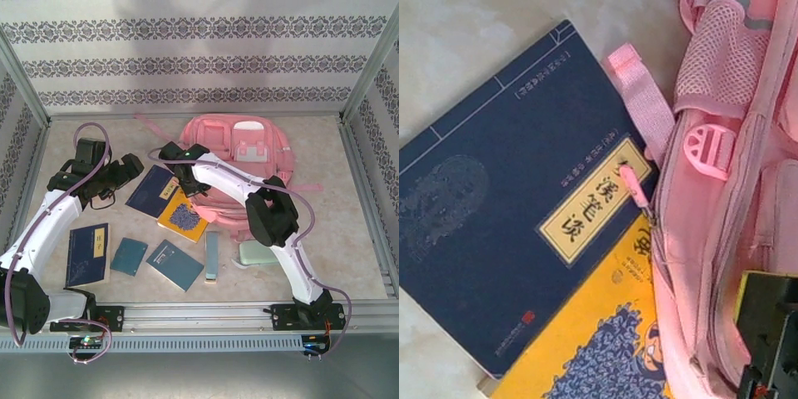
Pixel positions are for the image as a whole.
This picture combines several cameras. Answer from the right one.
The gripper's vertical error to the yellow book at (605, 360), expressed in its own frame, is 168 mm down.
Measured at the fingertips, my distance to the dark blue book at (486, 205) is 183 mm.
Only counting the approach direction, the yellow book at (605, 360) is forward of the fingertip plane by 148 mm.
